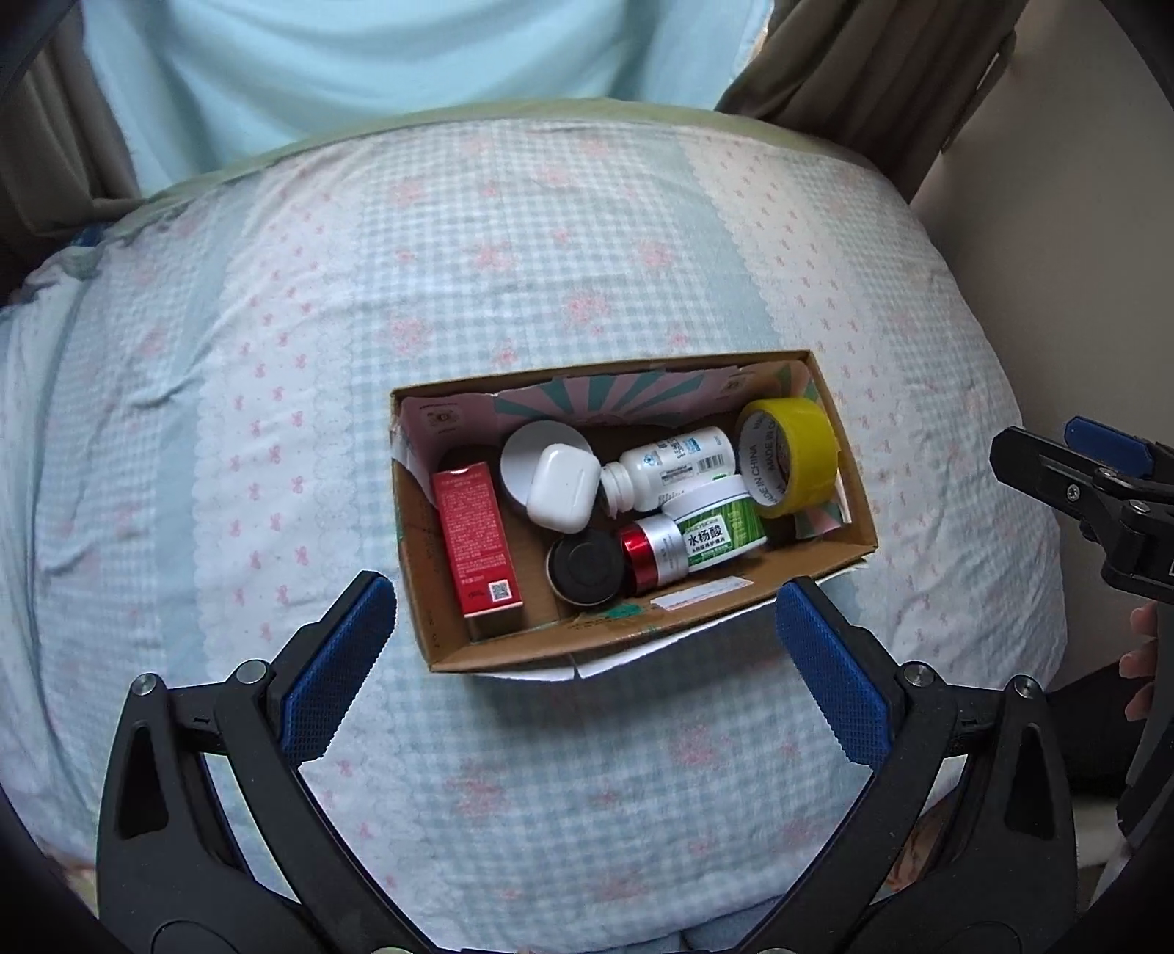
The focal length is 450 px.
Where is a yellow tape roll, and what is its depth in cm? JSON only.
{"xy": [789, 448], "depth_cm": 30.0}
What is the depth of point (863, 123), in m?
0.608
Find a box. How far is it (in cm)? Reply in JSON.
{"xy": [434, 419], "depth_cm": 29.6}
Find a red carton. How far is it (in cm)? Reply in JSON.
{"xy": [478, 561], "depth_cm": 28.7}
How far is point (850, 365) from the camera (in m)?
0.440
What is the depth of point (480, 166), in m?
0.450
